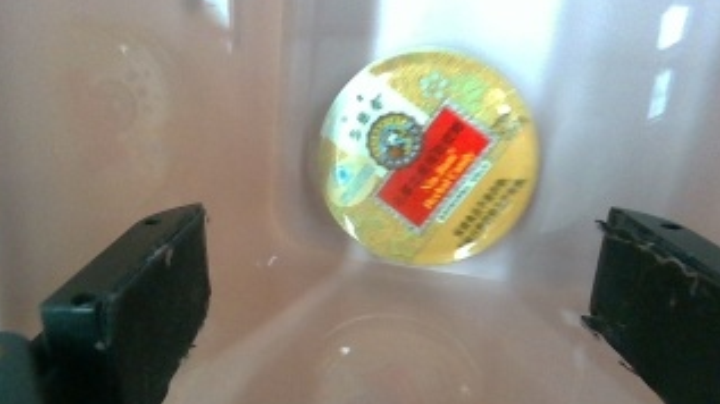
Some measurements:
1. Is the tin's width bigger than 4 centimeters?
yes
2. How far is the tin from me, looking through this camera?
about 15.8 centimeters
